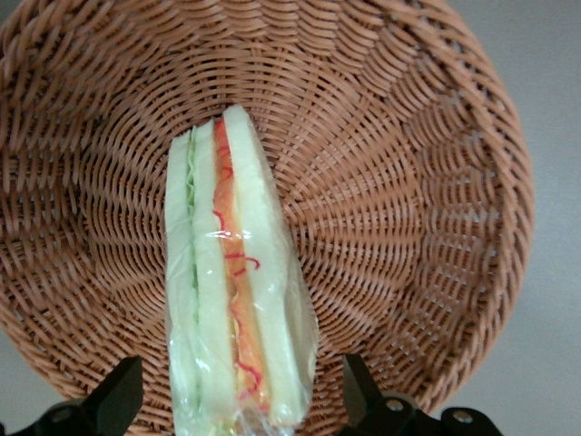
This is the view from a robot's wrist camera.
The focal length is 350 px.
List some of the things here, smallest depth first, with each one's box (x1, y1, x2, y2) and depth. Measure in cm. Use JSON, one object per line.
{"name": "wrapped sandwich", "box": [165, 105, 318, 436], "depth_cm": 13.2}
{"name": "brown wicker basket", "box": [0, 0, 533, 435], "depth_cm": 20.3}

